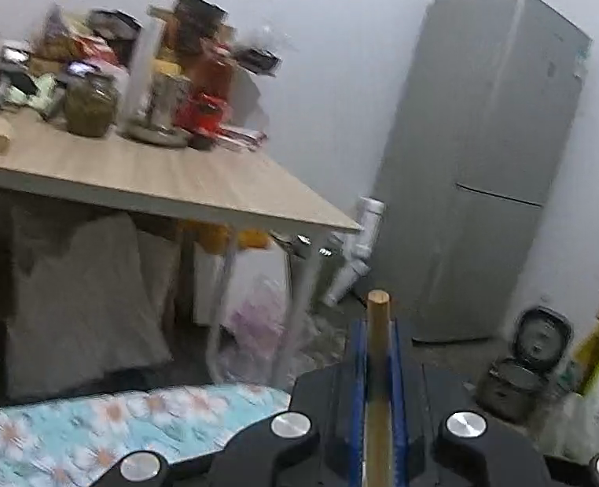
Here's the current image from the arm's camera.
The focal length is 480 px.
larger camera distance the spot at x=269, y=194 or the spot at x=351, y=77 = the spot at x=351, y=77
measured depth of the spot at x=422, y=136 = 2.16m
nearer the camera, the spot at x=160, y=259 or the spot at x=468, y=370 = the spot at x=160, y=259
